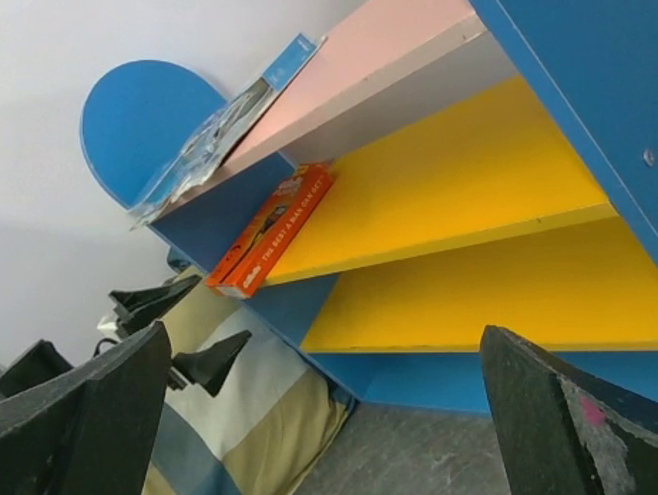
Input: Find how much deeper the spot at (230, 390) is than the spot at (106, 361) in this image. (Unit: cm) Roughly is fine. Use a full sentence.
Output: The spot at (230, 390) is more remote from the camera than the spot at (106, 361) by 64 cm.
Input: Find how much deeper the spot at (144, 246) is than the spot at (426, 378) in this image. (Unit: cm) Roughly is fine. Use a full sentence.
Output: The spot at (144, 246) is more remote from the camera than the spot at (426, 378) by 15 cm.
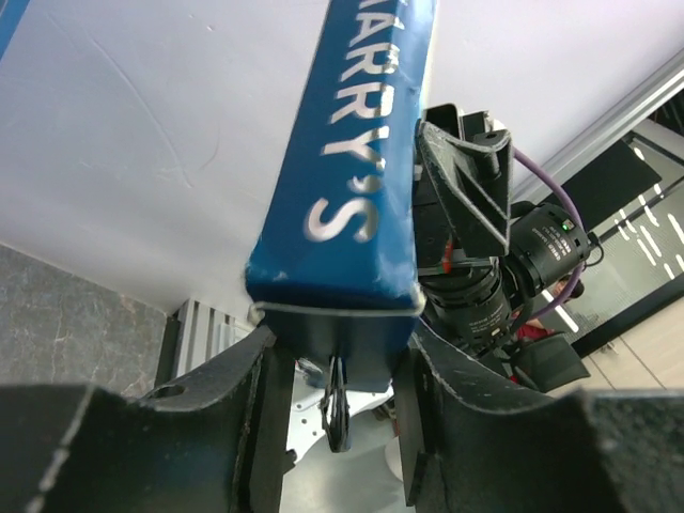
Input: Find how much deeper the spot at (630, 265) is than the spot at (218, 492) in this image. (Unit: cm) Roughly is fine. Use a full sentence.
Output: The spot at (630, 265) is more remote from the camera than the spot at (218, 492) by 383 cm.
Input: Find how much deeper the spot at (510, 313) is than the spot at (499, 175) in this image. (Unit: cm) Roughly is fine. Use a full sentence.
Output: The spot at (510, 313) is more remote from the camera than the spot at (499, 175) by 9 cm.
